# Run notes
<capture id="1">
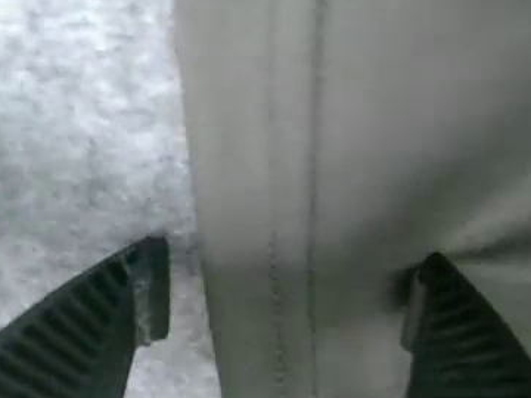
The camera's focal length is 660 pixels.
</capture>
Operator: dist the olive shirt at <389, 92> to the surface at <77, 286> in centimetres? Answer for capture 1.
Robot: 5.8 cm
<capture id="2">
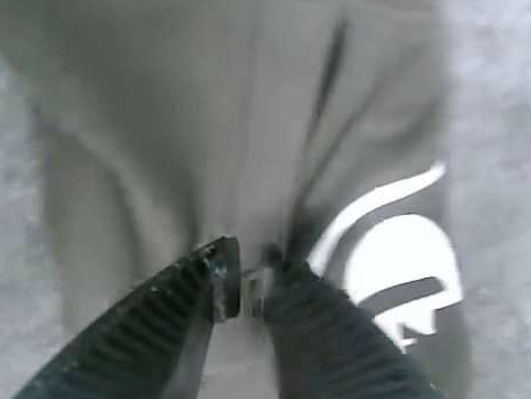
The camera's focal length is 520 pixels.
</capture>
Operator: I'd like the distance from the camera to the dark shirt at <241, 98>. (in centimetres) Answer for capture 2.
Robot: 15.1 cm
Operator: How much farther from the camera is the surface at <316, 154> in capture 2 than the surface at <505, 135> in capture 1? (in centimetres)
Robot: 5.0 cm
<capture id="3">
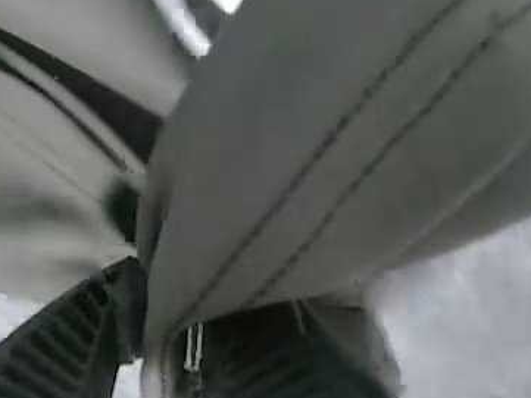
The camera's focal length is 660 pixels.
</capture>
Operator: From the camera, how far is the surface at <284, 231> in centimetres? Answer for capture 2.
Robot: 15.9 cm
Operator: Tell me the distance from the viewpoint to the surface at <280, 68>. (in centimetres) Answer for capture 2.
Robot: 15.0 cm
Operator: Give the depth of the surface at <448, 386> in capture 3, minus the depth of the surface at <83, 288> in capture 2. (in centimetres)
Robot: 7.8 cm
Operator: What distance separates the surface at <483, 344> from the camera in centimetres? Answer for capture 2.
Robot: 19.2 cm
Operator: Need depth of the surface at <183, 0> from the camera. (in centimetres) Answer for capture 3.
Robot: 15.5 cm
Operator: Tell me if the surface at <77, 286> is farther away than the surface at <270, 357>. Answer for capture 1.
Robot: no
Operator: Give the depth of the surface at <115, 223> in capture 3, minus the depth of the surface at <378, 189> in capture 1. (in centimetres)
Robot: 7.0 cm
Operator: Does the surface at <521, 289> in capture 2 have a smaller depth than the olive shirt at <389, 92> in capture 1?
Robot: no
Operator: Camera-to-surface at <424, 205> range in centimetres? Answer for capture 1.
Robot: 11.4 cm
